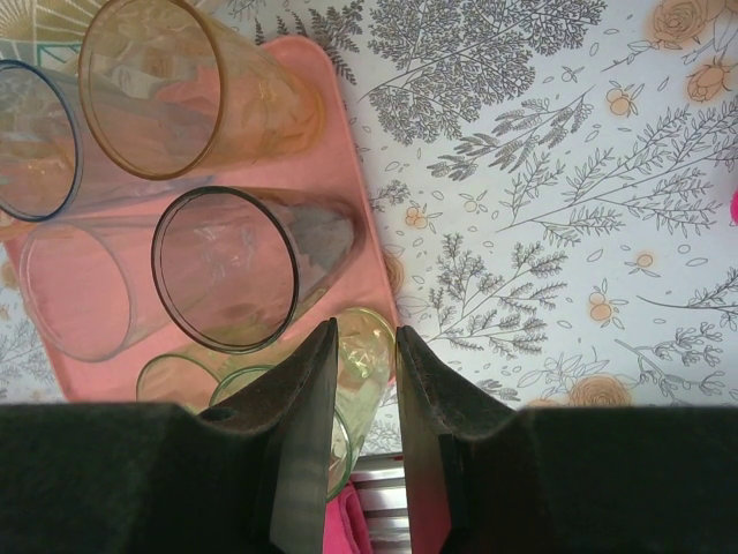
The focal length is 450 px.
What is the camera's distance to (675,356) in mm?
297

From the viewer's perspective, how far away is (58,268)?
0.824 feet

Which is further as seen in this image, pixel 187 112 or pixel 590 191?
pixel 590 191

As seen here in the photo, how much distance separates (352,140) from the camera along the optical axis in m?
0.322

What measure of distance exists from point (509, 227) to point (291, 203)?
15.5 cm

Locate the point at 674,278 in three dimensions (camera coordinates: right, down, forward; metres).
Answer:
(0.193, 0.002, 0.286)

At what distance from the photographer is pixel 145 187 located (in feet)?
0.913

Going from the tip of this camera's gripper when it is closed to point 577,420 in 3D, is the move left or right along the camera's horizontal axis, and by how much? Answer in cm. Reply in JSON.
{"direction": "right", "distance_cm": 1.8}

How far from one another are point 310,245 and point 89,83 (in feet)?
0.433

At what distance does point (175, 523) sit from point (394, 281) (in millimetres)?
309

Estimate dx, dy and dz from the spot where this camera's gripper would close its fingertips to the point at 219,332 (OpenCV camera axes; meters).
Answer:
(-0.076, 0.011, 0.085)

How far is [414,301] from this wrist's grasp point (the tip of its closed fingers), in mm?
197

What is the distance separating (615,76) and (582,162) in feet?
0.170

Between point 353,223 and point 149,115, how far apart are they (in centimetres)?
13.9

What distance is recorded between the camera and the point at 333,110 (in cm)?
32.3

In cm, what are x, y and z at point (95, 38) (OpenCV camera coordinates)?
(-12.9, -11.1, 21.0)

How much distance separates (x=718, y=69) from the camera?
255 mm

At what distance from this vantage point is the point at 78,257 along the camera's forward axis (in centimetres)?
24.5

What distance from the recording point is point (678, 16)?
25.5cm

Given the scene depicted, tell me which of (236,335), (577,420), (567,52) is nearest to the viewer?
(577,420)

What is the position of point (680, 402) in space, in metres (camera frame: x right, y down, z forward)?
(0.208, 0.085, 0.302)

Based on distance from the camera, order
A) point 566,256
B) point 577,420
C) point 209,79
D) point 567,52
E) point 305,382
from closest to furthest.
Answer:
point 577,420
point 305,382
point 209,79
point 567,52
point 566,256

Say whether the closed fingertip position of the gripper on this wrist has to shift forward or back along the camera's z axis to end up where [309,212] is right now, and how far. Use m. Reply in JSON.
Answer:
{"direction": "forward", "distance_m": 0.095}

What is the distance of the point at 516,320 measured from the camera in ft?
1.060

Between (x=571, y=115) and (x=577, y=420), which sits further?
(x=571, y=115)

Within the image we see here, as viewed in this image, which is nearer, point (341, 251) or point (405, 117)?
point (341, 251)

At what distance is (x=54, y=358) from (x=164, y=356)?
0.832 ft
